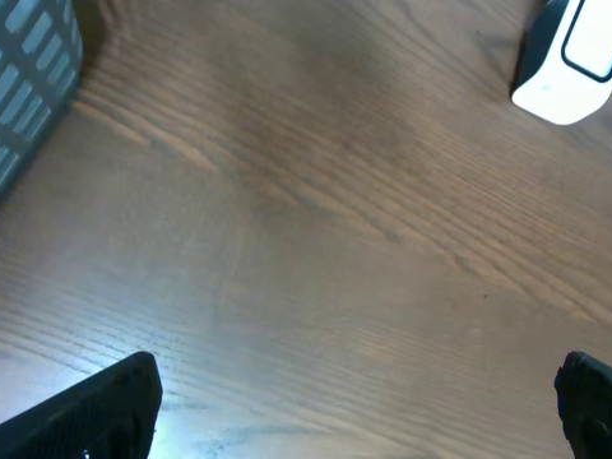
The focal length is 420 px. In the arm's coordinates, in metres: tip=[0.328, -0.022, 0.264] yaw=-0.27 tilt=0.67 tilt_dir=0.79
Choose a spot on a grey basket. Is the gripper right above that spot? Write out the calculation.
Grey basket: pixel (13, 42)
Spot straight below the gripper: (236, 303)
Gap right in the image ~ -0.123 m
Gap up in the image ~ 0.135 m
Image right, in the arm's axes = (cos(yaw), sin(yaw)) = (cos(-0.27), sin(-0.27)) = (0.964, -0.267)
Image up, in the arm's axes = (-sin(yaw), cos(yaw)) = (0.267, 0.964)
Move = gap right * image right + gap up * image up = -0.123 * (0.964, -0.267) + 0.135 * (0.267, 0.964) = (-0.083, 0.163) m
Target = tip + move = (0.328, -0.022) + (-0.083, 0.163) = (0.245, 0.141) m
Length of the move = sqrt((-0.083)**2 + 0.163**2) = 0.183 m
Lined up (within 0.02 m)? 0.183 >= 0.02, so no
